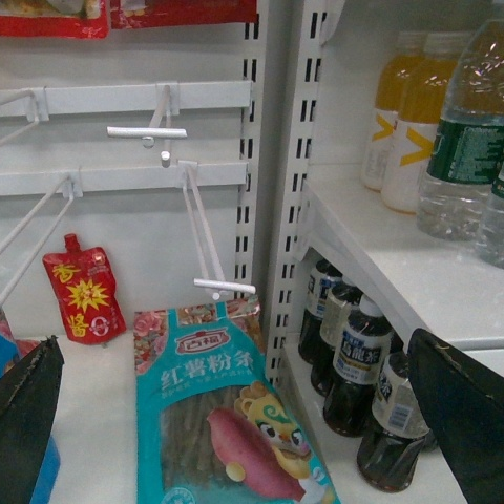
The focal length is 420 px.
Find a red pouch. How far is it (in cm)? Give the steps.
Position in the image: (82, 301)
Opposite edges: (56, 298), (114, 279)
Size in pixels = √((114 − 56)² + (298 − 279)²) = 61 px
Physical size ≈ 9.2 cm
Distance = focal length × physical size ÷ size in pixels = 420 × 9.2 ÷ 61 = 63.3 cm
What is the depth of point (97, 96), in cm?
48.1
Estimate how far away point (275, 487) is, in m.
0.41
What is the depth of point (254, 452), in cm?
43.6
